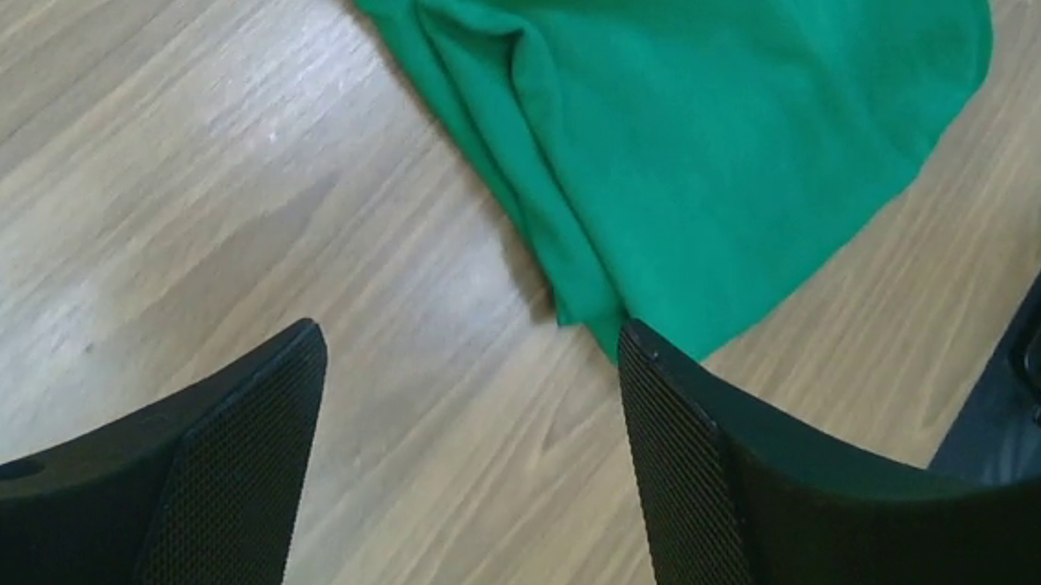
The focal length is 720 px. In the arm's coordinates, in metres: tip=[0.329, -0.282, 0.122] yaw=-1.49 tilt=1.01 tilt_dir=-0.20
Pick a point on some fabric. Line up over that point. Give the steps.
Fabric: pixel (696, 52)
Where the gripper would land: (352, 309)
Gap right in the image ≈ 0.127 m
Gap up in the image ≈ 0.099 m
Image right, in the arm's axes = (cos(yaw), sin(yaw)) = (cos(-1.49), sin(-1.49)) = (0.081, -0.997)
Image up, in the arm's axes = (-sin(yaw), cos(yaw)) = (0.997, 0.081)
Move = gap right × image right + gap up × image up = 0.127 × (0.081, -0.997) + 0.099 × (0.997, 0.081) = (0.109, -0.119) m
New position = tip + move = (0.329, -0.282) + (0.109, -0.119) = (0.438, -0.401) m
Length of the move = √(0.109² + (-0.119)²) = 0.161 m
Lined up before moving (within 0.02 m)? 0.161 ≥ 0.02, so no
